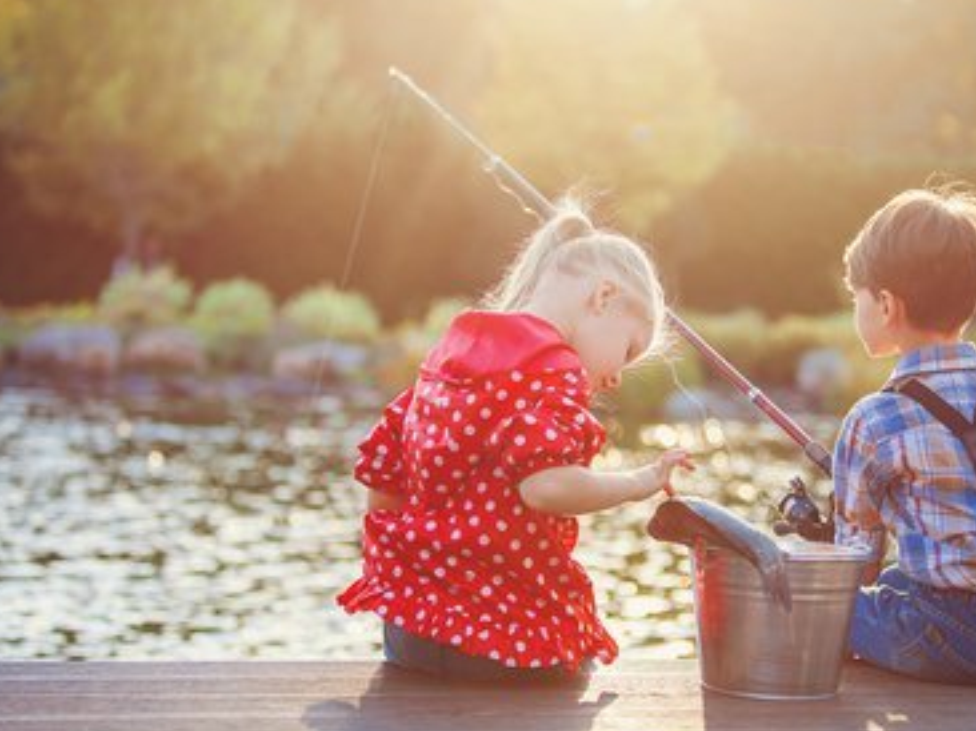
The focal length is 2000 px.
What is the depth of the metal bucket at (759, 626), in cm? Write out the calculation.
Endpoints: (691, 564), (865, 564)
Real size: about 27.4 cm
Size in pixels = 865 - 691 = 174 px
Distance from the camera = focal length * real size / size in pixels = 2000 * 27.4 / 174 = 314.9 cm
